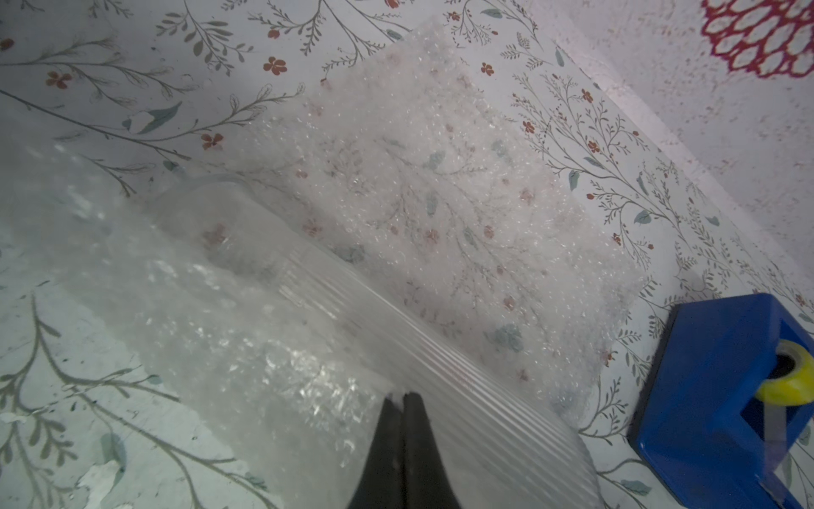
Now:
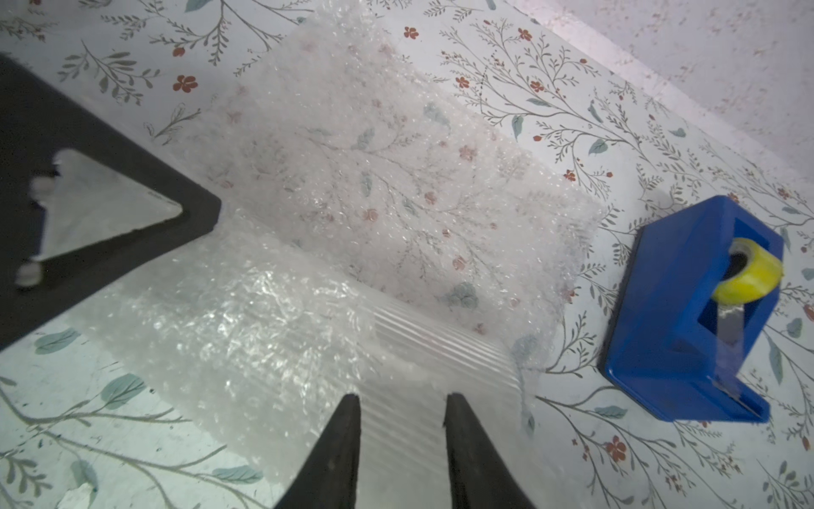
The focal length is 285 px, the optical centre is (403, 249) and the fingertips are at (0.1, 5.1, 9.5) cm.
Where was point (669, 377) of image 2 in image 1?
[710, 466]
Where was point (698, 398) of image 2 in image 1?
[736, 494]
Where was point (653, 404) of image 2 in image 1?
[678, 488]
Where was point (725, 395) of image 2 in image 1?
[769, 497]
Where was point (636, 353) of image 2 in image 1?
[670, 432]
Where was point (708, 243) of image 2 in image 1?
[755, 338]
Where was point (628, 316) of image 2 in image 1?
[663, 392]
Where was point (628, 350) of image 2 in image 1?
[662, 427]
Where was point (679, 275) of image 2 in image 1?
[722, 363]
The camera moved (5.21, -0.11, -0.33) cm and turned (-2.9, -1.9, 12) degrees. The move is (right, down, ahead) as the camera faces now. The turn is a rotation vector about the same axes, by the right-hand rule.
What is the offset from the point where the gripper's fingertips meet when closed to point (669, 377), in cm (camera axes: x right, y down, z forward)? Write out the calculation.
In image 1: (710, 466)
Lens distortion: small
Without the rotation = (710, 466) rotated by (2.9, 1.9, -12) degrees = (759, 383)
Disparity in x = 759 - 669 = 90 px
Pixels from centre = 759 - 403 = 356 px
Depth = (focal length · move right - pixels from centre · move ahead) / disparity = (285 · 5.21 - 356 · (-0.33)) / 90 = (1484.85 - (-117.48)) / 90 = 1602.33 / 90 = 17.8 cm
Right of the camera ≈ 16.7 cm
Down from the camera ≈ 7.5 cm
Offset = (right, down, depth) - fingertips = (16.7, 7.5, 17.8) - (0.1, 5.1, 9.5) = (16.6, 2.4, 8.3) cm
Is that point where the fingertips would close? no
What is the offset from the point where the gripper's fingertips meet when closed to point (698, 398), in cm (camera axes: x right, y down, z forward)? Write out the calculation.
In image 1: (736, 494)
Lens distortion: small
Without the rotation = (736, 494) rotated by (2.9, 1.9, -12) degrees = (790, 405)
Disparity in x = 790 - 698 = 92 px
Pixels from centre = 790 - 403 = 387 px
Depth = (focal length · move right - pixels from centre · move ahead) / disparity = (285 · 5.21 - 387 · (-0.33)) / 92 = (1484.85 - (-127.71)) / 92 = 1612.56 / 92 = 17.5 cm
Right of the camera ≈ 18.2 cm
Down from the camera ≈ 8.5 cm
Offset = (right, down, depth) - fingertips = (18.2, 8.5, 17.5) - (0.1, 5.1, 9.5) = (18.1, 3.4, 8.0) cm
Is that point where the fingertips would close? no
